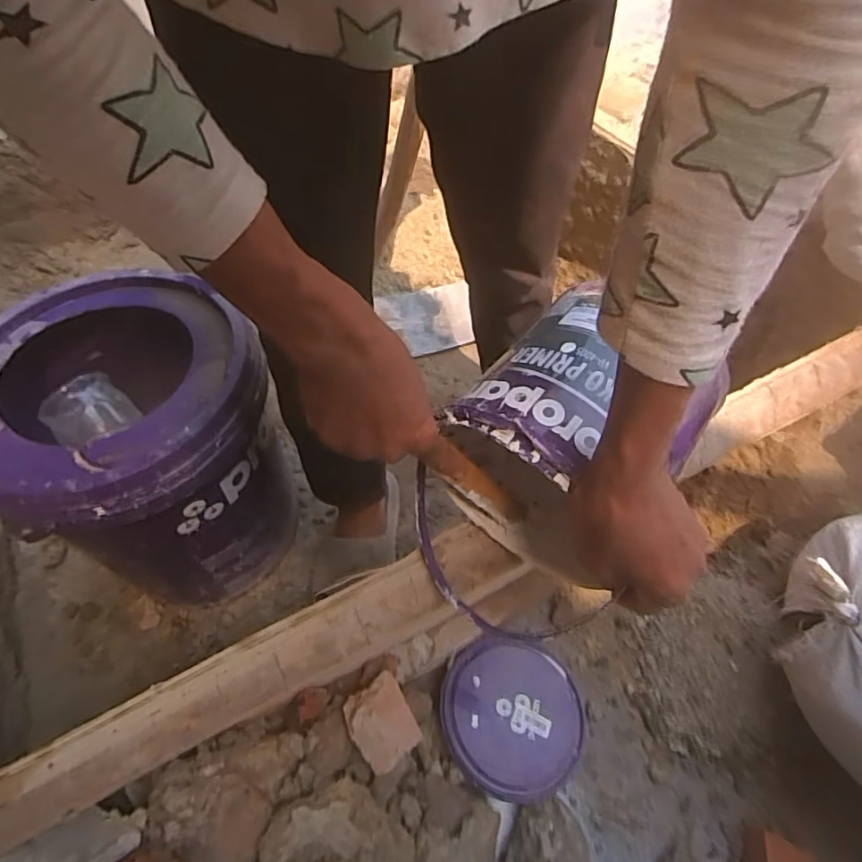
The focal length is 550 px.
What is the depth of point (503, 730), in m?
0.65
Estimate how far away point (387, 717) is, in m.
0.56
